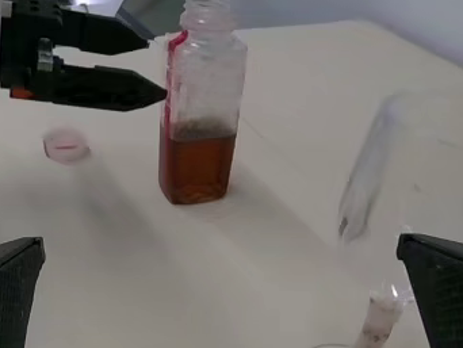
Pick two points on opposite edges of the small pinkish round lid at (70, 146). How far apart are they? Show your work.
True span ≈ 4.0 cm
Endpoints: (43, 146), (88, 146)
Span in pixels = 88 − 43 = 45 px
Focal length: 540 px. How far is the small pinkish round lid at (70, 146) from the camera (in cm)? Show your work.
Distance = focal length × true span / span in pixels = 540 × 4.0 / 45 = 48.0 cm
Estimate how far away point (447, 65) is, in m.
0.70
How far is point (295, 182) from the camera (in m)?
0.46
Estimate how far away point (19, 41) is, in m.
0.34
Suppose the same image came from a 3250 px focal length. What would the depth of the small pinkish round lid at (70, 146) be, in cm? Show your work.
Distance = focal length × true span / span in pixels = 3250 × 4.0 / 45 = 288.9 cm
